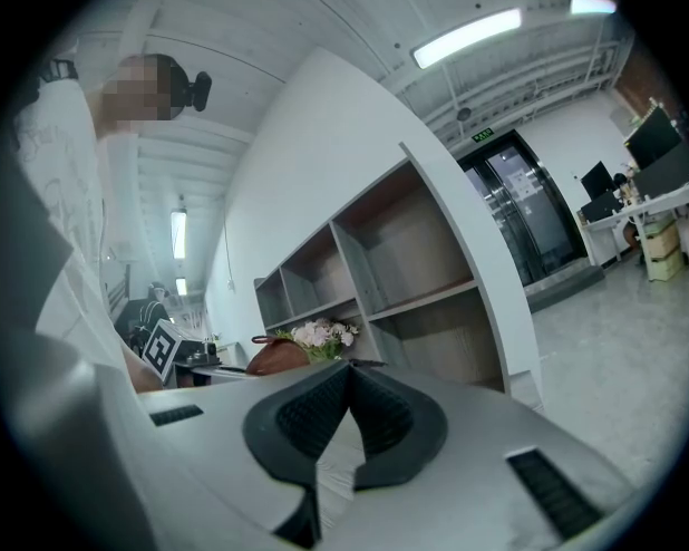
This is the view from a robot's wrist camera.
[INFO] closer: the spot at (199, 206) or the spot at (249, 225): the spot at (249, 225)
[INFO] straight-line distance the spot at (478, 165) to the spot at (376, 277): 334 cm
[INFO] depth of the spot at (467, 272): 35 cm
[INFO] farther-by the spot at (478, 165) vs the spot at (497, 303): 180 cm
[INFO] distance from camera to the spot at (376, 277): 50 cm
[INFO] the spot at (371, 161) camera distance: 50 cm
